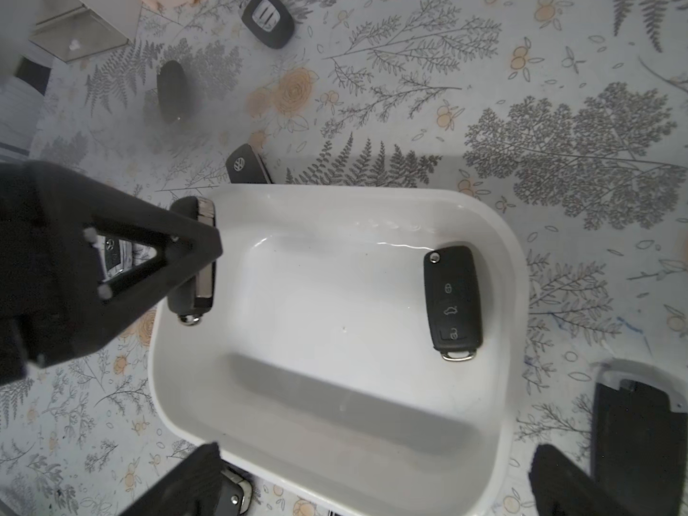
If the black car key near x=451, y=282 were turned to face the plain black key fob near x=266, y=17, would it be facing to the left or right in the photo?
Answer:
left
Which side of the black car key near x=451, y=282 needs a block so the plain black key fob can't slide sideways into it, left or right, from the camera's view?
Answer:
left
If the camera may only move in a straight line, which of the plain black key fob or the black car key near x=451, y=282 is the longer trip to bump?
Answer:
the plain black key fob
